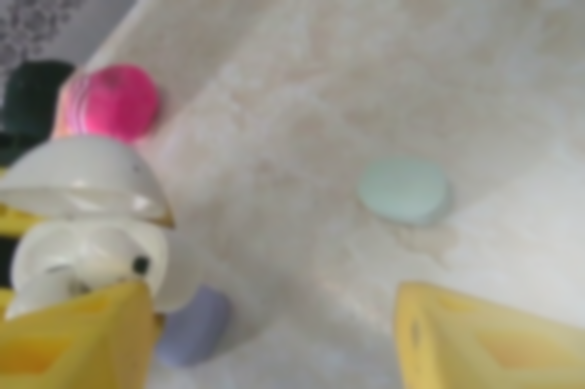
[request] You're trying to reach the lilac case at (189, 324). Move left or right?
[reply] left
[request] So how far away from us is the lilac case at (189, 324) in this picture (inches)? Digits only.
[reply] 12.8
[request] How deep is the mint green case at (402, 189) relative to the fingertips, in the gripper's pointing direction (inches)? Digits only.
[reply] 7.3
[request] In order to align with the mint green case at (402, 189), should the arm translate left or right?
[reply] right
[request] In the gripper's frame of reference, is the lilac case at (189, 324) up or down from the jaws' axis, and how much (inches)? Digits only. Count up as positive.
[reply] -7.5
